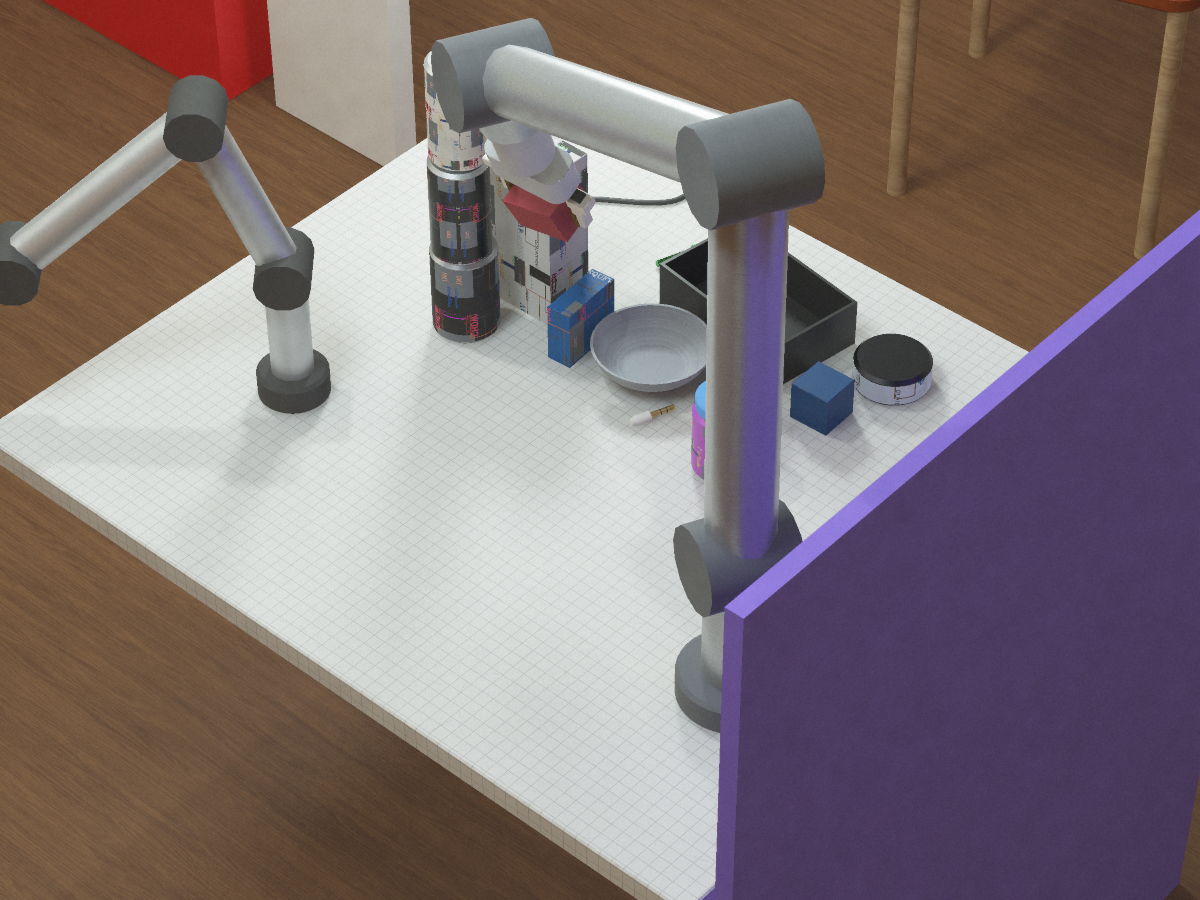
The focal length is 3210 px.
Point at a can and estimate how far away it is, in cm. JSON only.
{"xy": [459, 214], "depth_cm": 336.0}
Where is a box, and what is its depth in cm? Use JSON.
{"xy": [578, 316], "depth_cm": 342.3}
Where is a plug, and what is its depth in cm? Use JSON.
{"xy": [649, 415], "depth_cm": 338.5}
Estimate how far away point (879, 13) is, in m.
5.114
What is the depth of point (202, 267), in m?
4.650
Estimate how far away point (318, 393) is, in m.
3.396
